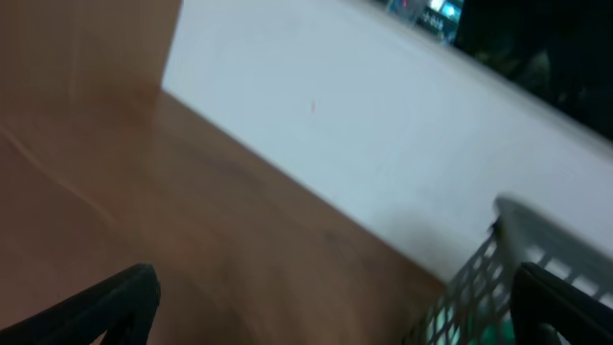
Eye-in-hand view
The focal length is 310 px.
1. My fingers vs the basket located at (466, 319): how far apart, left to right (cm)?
right: 15.4
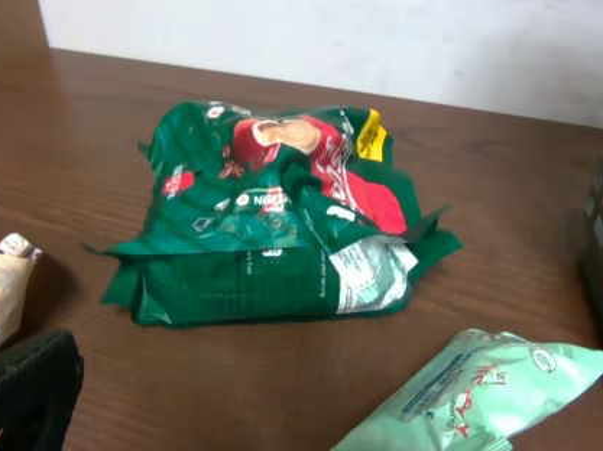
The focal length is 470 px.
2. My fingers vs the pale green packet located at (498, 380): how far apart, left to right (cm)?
right: 8.8
